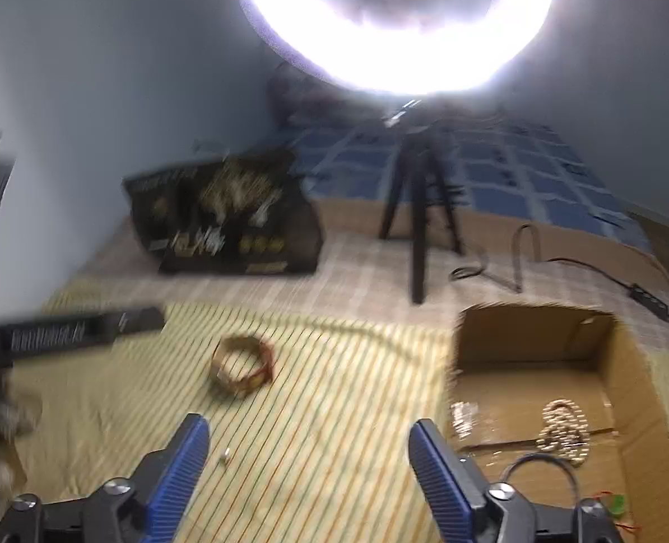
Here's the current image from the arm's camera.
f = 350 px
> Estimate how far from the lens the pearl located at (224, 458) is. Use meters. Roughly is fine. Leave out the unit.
0.22
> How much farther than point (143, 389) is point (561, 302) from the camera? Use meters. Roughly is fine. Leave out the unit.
0.05
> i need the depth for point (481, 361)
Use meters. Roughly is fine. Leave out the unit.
0.27
